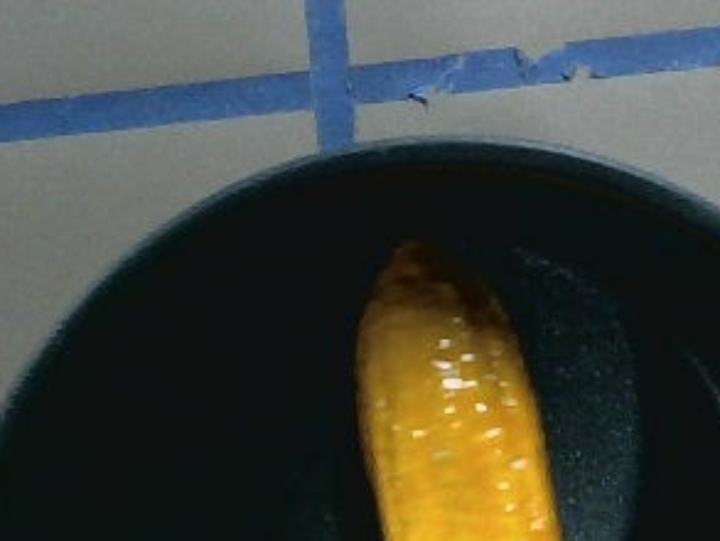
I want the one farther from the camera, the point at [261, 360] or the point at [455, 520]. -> point at [261, 360]
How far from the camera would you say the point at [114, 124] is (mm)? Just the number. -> 288
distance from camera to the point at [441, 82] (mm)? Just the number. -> 284
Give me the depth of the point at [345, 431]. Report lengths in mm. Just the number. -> 279
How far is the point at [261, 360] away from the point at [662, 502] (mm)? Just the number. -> 103
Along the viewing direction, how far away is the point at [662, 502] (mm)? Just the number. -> 275
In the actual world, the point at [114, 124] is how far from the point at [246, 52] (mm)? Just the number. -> 38
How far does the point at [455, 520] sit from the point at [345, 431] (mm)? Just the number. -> 47
